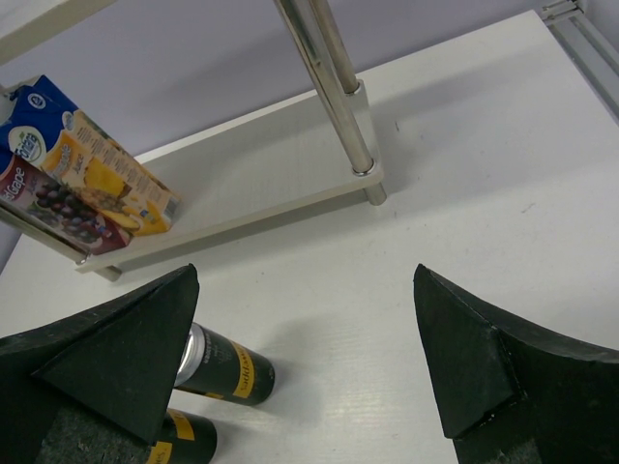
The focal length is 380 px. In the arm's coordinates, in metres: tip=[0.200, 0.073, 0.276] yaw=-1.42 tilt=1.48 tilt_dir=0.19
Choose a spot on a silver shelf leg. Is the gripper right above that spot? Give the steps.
Silver shelf leg: pixel (316, 38)
Spot straight below the gripper: (427, 399)
Gap right in the picture ≈ -0.014 m
Gap up in the picture ≈ 0.252 m
Picture right, in the arm's axes = (cos(yaw), sin(yaw)) = (cos(-1.42), sin(-1.42)) = (0.150, -0.989)
Picture up, in the arm's axes = (-sin(yaw), cos(yaw)) = (0.989, 0.150)
Move = gap right · picture right + gap up · picture up = -0.014 · (0.150, -0.989) + 0.252 · (0.989, 0.150) = (0.247, 0.052) m
Goal = tip + move = (0.200, 0.073) + (0.247, 0.052) = (0.447, 0.125) m
Length of the move = √(0.247² + 0.052²) = 0.252 m
Lined up (within 0.02 m)? 0.252 ≥ 0.02, so no
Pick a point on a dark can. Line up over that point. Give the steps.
Dark can: pixel (220, 369)
Spot straight below the gripper: (427, 399)
Gap right in the picture ≈ -0.160 m
Gap up in the picture ≈ 0.017 m
Picture right, in the arm's axes = (cos(yaw), sin(yaw)) = (cos(-1.42), sin(-1.42)) = (0.150, -0.989)
Picture up, in the arm's axes = (-sin(yaw), cos(yaw)) = (0.989, 0.150)
Move = gap right · picture right + gap up · picture up = -0.160 · (0.150, -0.989) + 0.017 · (0.989, 0.150) = (-0.007, 0.161) m
Goal = tip + move = (0.200, 0.073) + (-0.007, 0.161) = (0.193, 0.234) m
Length of the move = √((-0.007)² + 0.161²) = 0.161 m
Lined up before the move (within 0.02 m)? 0.161 ≥ 0.02, so no
